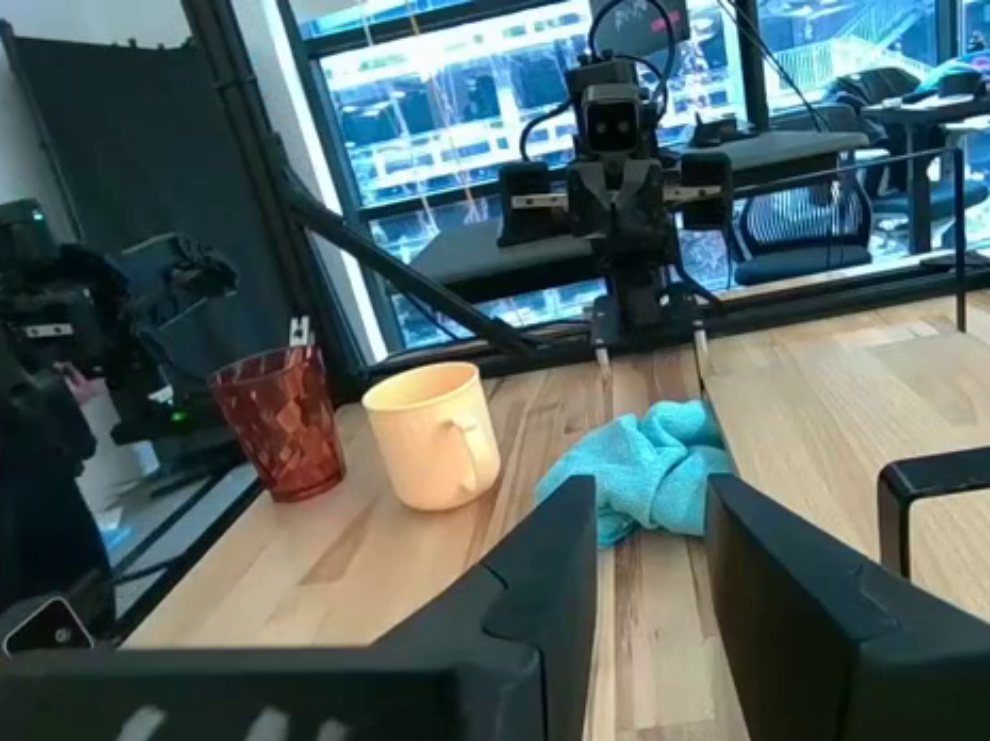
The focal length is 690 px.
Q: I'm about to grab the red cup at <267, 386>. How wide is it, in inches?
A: About 3.0in
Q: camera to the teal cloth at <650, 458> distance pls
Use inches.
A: About 17.0in
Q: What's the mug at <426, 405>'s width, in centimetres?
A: About 7.9cm
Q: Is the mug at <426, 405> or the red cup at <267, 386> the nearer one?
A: The mug
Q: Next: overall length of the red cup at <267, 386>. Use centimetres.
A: About 13.2cm
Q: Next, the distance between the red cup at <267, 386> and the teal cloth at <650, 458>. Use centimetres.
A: About 32.3cm
